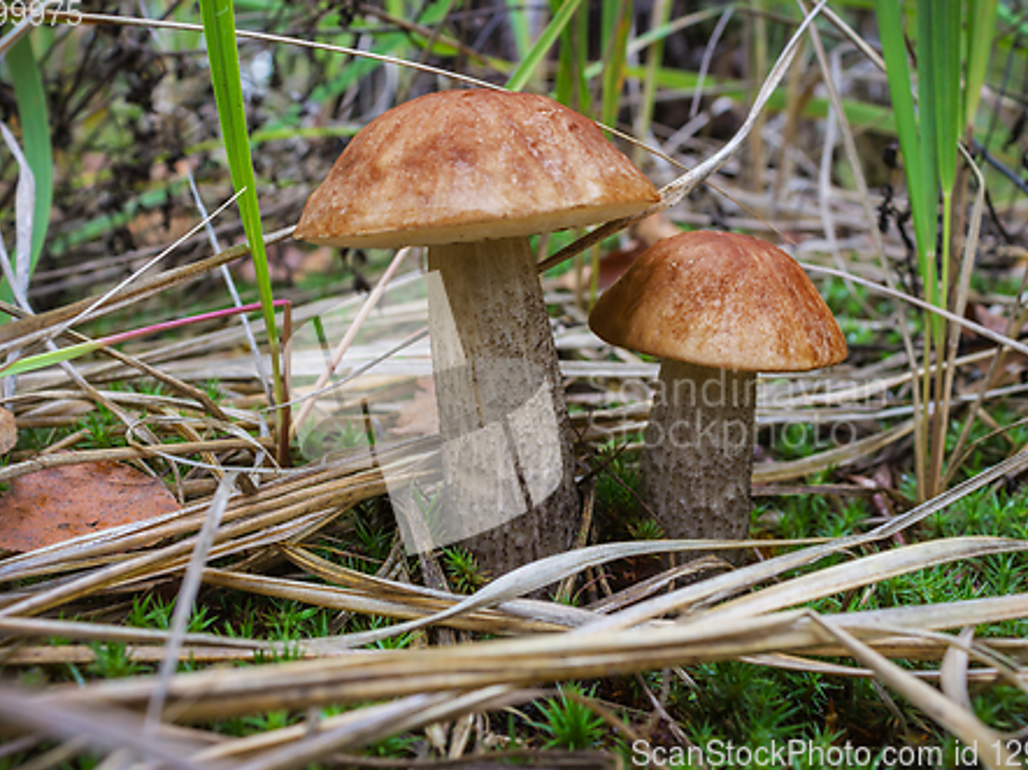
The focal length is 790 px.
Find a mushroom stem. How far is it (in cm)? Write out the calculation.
Pixel: (501, 403)
Edge pixels: (477, 243), (522, 564)
Span in pixels = √((522 - 477)² + (564 - 243)²) = 324 px
Physical span ≈ 8.9 cm
Distance from the camera = focal length · physical span / span in pixels = 790 · 8.9 / 324 = 21.7 cm
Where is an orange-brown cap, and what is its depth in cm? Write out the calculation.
Pixel: (473, 173)
Edge pixels: (315, 191), (631, 164)
Span in pixels = √((631 - 315)² + (191 - 164)²) = 317 px
Physical span ≈ 7.1 cm
Distance from the camera = focal length · physical span / span in pixels = 790 · 7.1 / 317 = 17.7 cm
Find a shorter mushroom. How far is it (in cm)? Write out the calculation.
Pixel: (712, 364)
Edge pixels: (691, 536), (729, 236)
Span in pixels = √((729 - 691)² + (536 - 236)²) = 302 px
Physical span ≈ 8.2 cm
Distance from the camera = focal length · physical span / span in pixels = 790 · 8.2 / 302 = 21.5 cm
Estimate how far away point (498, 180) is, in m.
0.172
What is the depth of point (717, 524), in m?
0.244
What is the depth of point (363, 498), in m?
0.231
